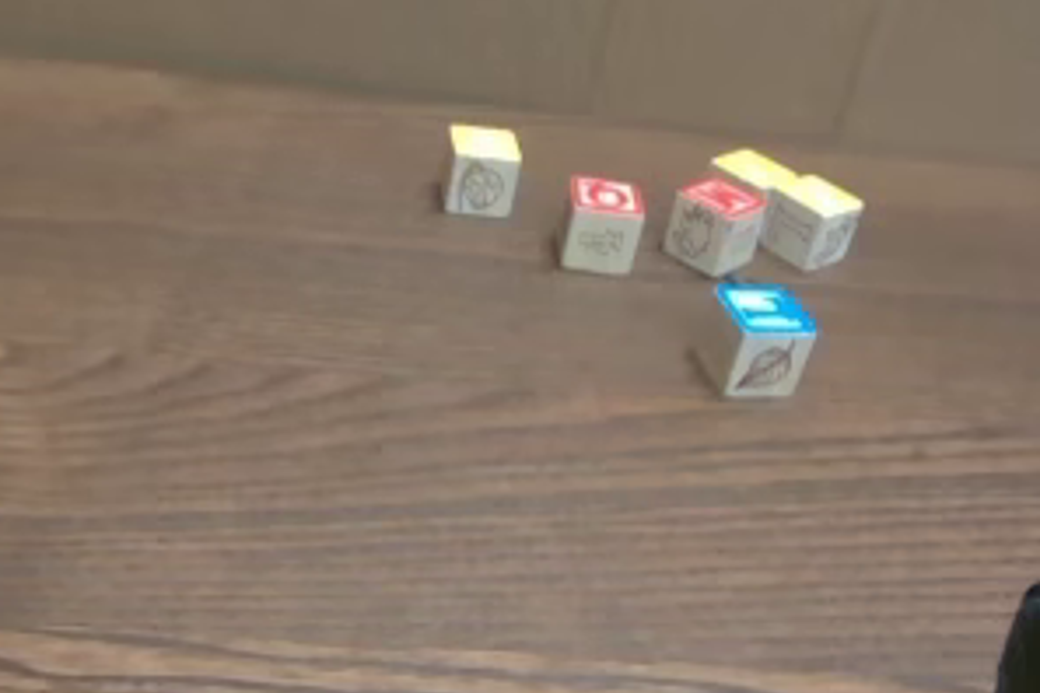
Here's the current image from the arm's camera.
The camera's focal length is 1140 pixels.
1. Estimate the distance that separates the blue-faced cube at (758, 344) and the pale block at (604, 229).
~8.9cm.
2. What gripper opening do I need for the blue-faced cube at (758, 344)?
~3.6cm.
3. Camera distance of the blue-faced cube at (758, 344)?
~40.8cm.
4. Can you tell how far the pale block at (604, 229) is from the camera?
~47.4cm.
